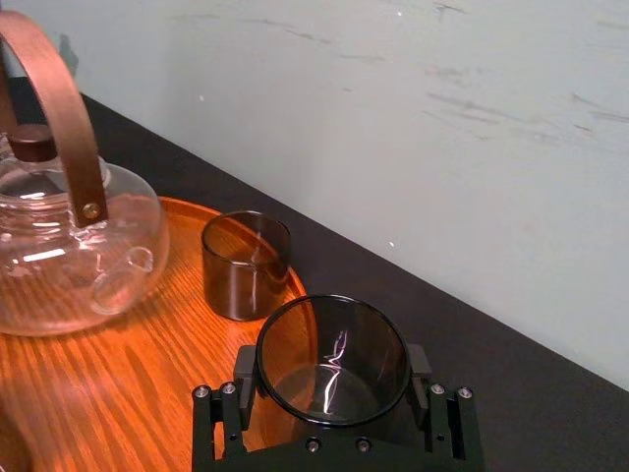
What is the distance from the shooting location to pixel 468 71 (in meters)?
0.296

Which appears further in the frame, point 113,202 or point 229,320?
point 229,320

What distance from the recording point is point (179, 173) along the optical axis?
0.487 m

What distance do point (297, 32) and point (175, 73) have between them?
0.213 m

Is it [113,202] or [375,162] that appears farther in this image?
[375,162]

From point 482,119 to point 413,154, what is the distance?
0.066 meters

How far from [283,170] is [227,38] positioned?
0.517 feet

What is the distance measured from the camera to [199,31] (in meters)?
0.451

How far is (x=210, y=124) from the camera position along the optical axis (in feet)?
1.640

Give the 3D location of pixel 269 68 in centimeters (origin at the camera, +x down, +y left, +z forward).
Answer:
(-18.5, 5.0, 41.0)

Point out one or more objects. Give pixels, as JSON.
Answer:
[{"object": "glass", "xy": [331, 349]}]

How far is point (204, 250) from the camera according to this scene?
0.273m

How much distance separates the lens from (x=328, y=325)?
0.200 metres

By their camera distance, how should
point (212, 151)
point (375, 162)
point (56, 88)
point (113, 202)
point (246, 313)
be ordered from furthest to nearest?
point (212, 151)
point (375, 162)
point (246, 313)
point (113, 202)
point (56, 88)

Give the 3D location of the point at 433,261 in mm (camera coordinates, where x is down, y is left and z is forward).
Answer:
(19, -115, 380)

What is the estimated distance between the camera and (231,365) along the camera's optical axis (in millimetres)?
266

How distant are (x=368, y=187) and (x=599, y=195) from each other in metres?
0.192

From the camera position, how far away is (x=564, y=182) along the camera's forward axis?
0.287 meters
